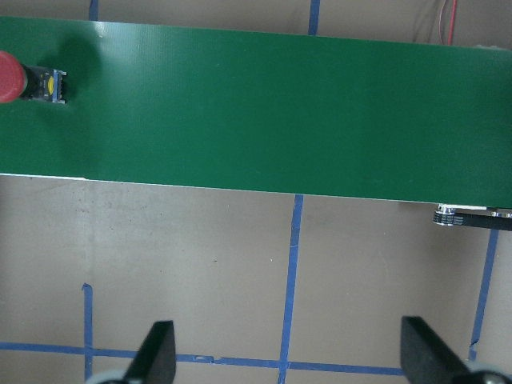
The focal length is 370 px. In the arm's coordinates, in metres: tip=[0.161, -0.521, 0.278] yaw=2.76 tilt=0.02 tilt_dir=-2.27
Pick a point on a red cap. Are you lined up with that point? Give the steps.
Red cap: pixel (11, 70)
Spot straight below the gripper: (268, 223)
Gap right in the image ≈ -0.199 m
Gap up in the image ≈ 0.147 m
Image right, in the arm's axes = (cos(yaw), sin(yaw)) = (cos(2.76), sin(2.76)) = (-0.928, 0.372)
Image up, in the arm's axes = (-sin(yaw), cos(yaw)) = (-0.372, -0.928)
Move = gap right * image right + gap up * image up = -0.199 * (-0.928, 0.372) + 0.147 * (-0.372, -0.928) = (0.130, -0.210) m
New position = tip + move = (0.161, -0.521) + (0.130, -0.210) = (0.291, -0.731) m
Length of the move = sqrt(0.130^2 + (-0.210)^2) = 0.247 m
Lined up (within 0.02 m)? 0.247 >= 0.02, so no
